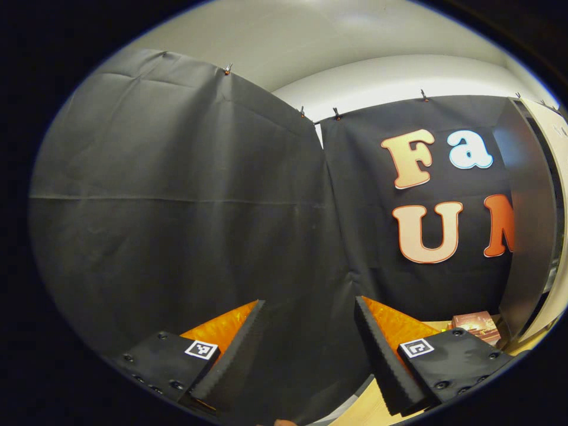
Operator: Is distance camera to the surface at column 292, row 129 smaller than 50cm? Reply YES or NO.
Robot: NO
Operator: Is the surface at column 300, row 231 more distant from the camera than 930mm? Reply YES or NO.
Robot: NO
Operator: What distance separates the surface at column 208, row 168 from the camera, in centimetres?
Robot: 44.0cm from the camera.
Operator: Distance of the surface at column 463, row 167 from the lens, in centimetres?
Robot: 54.3cm, roughly.
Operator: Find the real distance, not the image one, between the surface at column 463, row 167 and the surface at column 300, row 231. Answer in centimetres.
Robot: It comes to 82.3cm.
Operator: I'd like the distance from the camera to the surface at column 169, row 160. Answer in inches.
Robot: About 13.9in.
